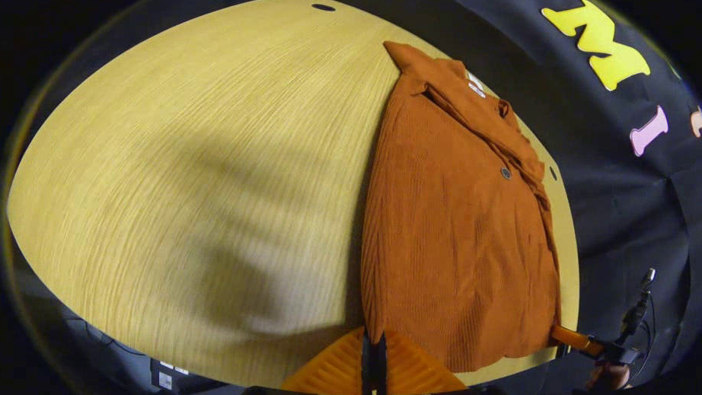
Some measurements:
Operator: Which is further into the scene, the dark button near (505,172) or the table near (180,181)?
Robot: The dark button.
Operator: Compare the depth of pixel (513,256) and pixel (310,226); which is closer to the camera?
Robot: Pixel (310,226).
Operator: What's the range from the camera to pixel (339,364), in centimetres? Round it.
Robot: 9cm.
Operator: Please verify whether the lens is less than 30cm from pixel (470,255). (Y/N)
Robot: Y.
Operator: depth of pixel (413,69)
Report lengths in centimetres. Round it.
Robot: 26cm.
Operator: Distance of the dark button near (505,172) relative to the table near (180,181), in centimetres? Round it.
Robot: 36cm.
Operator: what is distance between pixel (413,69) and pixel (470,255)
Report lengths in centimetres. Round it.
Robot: 26cm.
